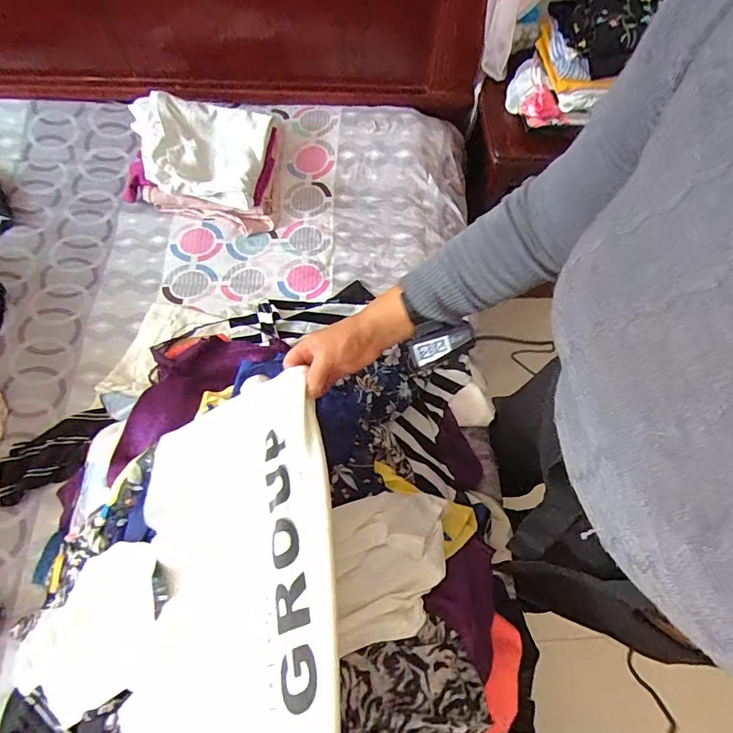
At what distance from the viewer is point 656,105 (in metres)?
0.237

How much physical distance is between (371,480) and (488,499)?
259mm

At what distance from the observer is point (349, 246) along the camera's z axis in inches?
36.68

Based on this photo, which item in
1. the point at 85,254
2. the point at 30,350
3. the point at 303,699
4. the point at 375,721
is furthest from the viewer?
the point at 85,254

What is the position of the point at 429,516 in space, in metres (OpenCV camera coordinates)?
(0.084, 0.198, 0.599)

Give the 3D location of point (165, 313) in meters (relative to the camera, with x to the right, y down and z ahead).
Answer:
(-0.376, -0.099, 0.846)

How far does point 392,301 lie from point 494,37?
67.2 centimetres

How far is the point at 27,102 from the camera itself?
1.061 metres

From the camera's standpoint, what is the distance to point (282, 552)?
1.410 ft

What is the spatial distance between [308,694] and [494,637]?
0.317 metres

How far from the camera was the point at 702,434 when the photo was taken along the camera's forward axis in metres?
0.177

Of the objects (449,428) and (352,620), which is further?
(449,428)

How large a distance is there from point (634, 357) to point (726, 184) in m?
0.076

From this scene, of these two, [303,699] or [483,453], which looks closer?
[303,699]

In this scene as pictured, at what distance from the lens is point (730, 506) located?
0.166m

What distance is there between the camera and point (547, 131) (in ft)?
2.911

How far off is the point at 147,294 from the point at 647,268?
0.874 metres

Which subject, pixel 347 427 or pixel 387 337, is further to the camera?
pixel 347 427

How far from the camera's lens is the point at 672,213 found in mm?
198

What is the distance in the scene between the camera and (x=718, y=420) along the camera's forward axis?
0.172 metres

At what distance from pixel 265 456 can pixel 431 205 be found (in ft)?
2.292

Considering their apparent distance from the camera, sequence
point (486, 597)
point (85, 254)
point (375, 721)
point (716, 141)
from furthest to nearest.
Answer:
point (85, 254)
point (486, 597)
point (375, 721)
point (716, 141)

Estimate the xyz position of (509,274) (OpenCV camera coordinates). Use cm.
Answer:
(14.0, -9.0, 44.3)
